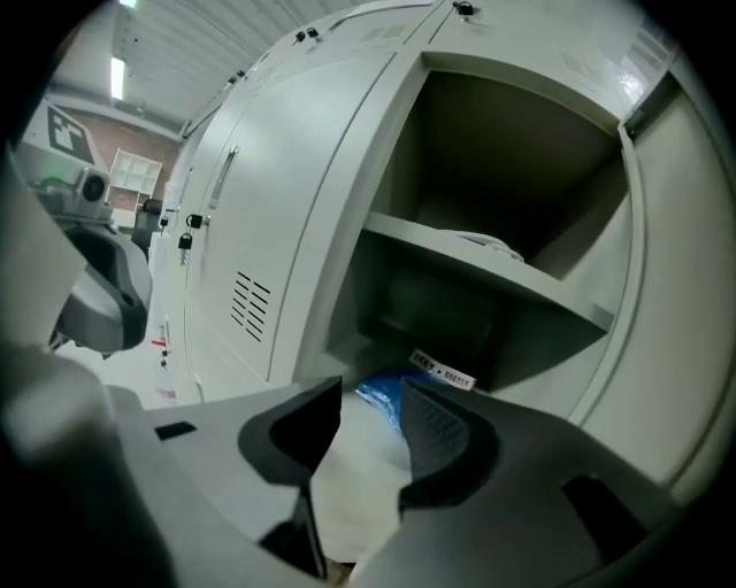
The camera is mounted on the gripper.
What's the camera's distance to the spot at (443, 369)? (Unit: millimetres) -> 295 mm
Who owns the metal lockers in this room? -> Can't tell from the photo
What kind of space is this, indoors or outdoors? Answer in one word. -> Indoors
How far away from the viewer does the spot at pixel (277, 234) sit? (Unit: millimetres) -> 147 mm
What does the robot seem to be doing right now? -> Reaching toward an open locker, perhaps handling a blue item
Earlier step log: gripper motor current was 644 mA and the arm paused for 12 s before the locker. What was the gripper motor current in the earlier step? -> 644 mA
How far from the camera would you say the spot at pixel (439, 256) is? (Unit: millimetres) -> 183 mm
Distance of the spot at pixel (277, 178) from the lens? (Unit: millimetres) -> 147 mm
